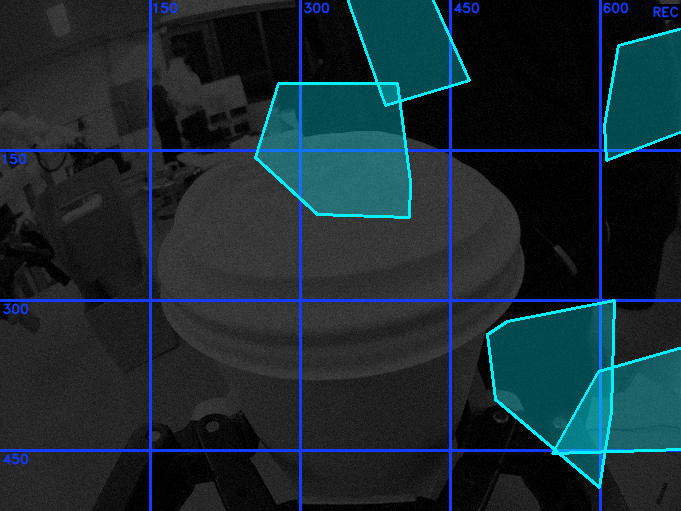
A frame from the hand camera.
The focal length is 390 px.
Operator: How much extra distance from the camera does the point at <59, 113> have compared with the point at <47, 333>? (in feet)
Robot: around 12.8 ft
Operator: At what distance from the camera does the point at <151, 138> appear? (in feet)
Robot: around 18.0 ft
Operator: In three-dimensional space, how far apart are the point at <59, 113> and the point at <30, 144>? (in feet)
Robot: around 13.4 ft
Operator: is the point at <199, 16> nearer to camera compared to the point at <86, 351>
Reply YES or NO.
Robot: NO
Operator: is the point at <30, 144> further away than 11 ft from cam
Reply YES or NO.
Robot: NO
